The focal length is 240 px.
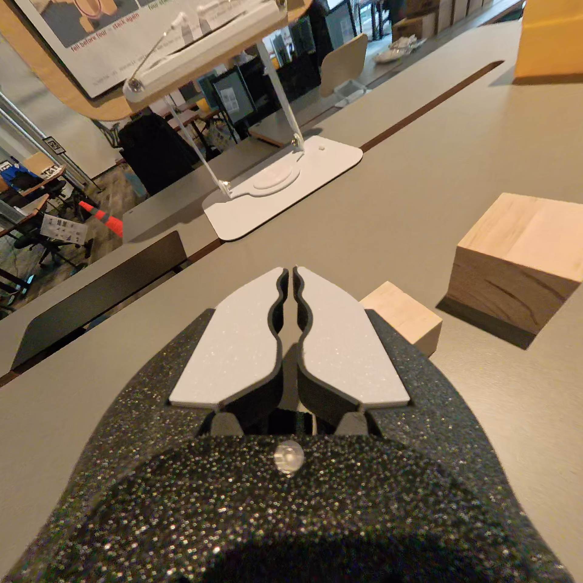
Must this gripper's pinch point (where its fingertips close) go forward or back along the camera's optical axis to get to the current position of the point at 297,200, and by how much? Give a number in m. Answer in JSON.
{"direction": "forward", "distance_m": 0.167}

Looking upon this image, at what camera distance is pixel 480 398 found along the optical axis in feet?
0.43

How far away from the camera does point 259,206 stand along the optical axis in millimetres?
334

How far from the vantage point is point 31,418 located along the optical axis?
0.24 meters

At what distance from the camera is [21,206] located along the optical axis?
3561 millimetres

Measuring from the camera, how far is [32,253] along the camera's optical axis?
14.333 ft

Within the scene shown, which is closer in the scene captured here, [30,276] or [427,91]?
[427,91]

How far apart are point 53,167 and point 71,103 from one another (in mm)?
5836

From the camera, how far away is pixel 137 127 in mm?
2527

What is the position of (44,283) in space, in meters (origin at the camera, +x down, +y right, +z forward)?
(-0.115, -3.525, 3.491)

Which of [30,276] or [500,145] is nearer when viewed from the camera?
[500,145]

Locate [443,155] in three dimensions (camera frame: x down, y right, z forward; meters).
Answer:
(-0.150, 0.168, 0.270)

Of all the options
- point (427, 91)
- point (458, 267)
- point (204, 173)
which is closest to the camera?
point (458, 267)

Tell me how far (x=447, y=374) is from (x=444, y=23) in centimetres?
283.3

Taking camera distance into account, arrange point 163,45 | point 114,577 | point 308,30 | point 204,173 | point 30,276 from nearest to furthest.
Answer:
point 114,577
point 163,45
point 204,173
point 308,30
point 30,276

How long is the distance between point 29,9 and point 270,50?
17.069 ft

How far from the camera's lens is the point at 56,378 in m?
0.27

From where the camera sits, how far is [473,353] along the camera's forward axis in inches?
5.76

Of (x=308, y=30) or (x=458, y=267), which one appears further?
(x=308, y=30)

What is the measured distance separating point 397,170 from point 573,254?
209 millimetres

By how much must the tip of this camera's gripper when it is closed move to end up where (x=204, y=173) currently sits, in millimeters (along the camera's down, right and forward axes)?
(-885, -658, 1712)

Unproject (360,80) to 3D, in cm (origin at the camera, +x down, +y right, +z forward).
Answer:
(-152.0, 49.4, 175.8)

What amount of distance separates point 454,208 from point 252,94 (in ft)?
8.35

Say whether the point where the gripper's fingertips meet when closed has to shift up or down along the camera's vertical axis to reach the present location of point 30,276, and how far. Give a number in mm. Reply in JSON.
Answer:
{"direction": "up", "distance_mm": 219}

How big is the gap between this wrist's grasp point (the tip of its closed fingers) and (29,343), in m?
0.40

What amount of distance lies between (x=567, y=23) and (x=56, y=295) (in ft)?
2.42

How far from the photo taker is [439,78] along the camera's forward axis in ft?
1.29
